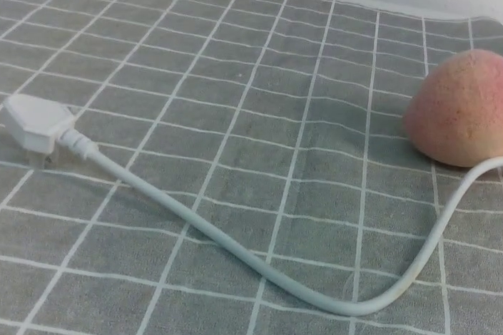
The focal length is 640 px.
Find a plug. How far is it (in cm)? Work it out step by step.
Pixel: (33, 121)
Edges: (5, 110), (62, 134)
Span in pixels = √((62 − 5)² + (134 − 110)²) = 62 px
Physical span ≈ 3.1 cm
Distance from the camera = focal length × physical span ÷ span in pixels = 640 × 3.1 ÷ 62 = 32.0 cm
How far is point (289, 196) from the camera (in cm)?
37.4
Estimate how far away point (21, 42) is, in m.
0.447
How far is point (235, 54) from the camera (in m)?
0.517
